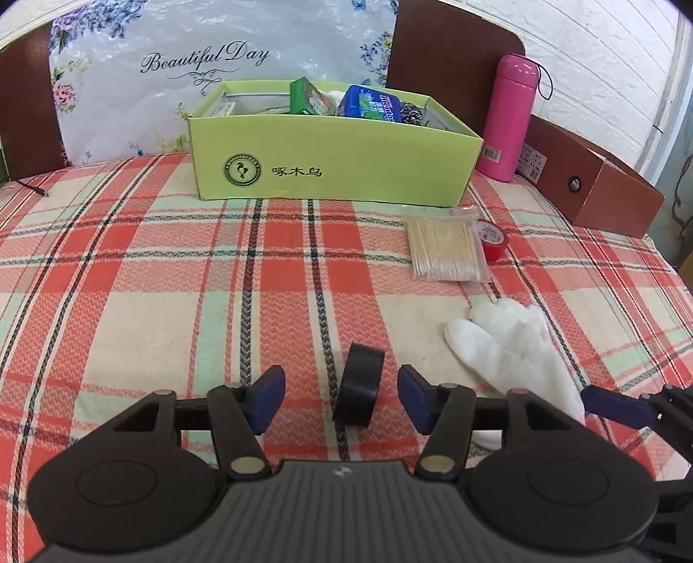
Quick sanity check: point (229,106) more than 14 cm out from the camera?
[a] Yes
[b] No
[a]
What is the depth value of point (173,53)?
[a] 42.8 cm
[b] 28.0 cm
[b]
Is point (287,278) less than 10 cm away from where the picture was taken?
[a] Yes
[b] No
[b]
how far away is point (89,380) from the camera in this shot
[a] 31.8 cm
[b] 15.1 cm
[b]
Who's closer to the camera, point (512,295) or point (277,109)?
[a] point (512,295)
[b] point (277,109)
[a]
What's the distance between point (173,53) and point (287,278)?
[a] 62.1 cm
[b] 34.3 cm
[b]
